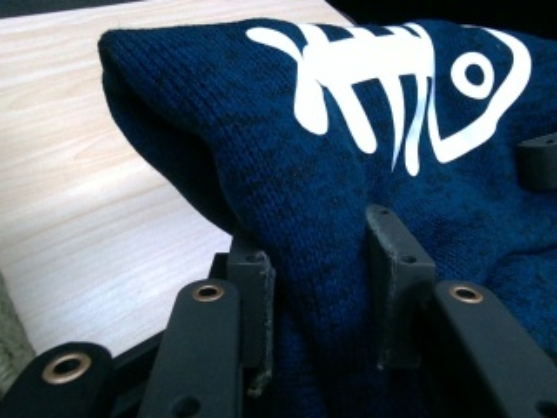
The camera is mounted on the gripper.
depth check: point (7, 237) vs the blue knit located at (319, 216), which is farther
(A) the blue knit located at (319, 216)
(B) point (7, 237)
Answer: (B) point (7, 237)
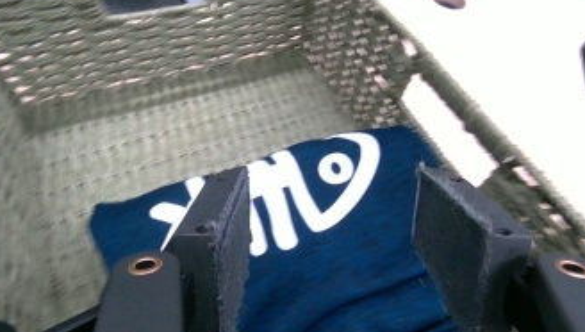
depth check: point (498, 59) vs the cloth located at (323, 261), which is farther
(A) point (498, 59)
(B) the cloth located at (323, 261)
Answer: (A) point (498, 59)
